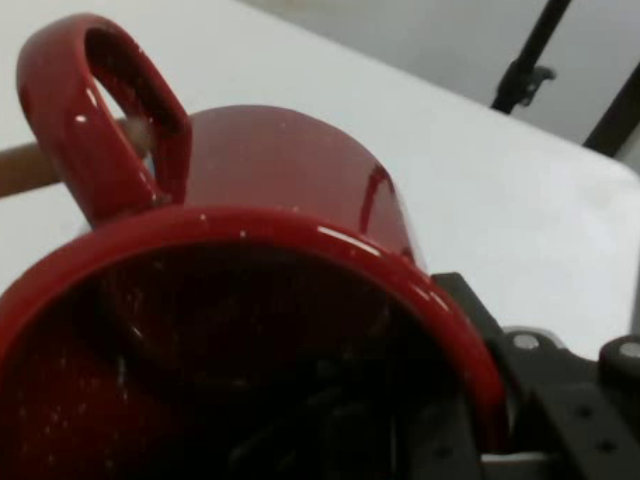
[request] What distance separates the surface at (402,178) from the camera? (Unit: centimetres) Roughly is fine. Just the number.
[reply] 60
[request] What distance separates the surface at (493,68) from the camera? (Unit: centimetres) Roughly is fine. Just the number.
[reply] 111
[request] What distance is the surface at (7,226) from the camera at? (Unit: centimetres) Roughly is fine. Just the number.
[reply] 50
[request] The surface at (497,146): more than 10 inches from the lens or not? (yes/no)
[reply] Yes.
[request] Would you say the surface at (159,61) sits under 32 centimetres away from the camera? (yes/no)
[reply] No.
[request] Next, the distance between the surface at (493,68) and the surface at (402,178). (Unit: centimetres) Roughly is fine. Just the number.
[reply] 57
